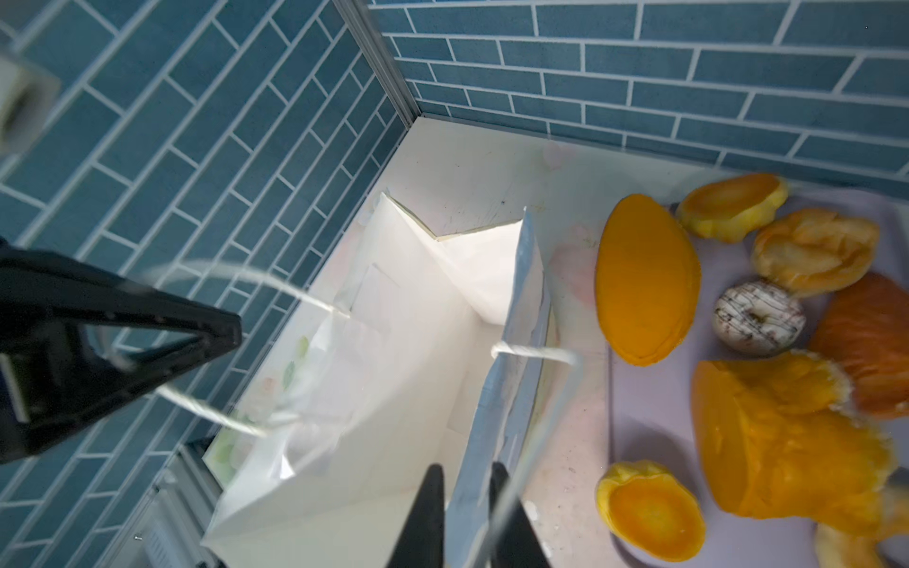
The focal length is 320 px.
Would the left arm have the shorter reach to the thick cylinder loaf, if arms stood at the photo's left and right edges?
no
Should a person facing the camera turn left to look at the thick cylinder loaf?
yes
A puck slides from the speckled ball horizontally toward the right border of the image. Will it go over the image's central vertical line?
no
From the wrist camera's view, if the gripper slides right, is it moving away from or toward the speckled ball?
toward
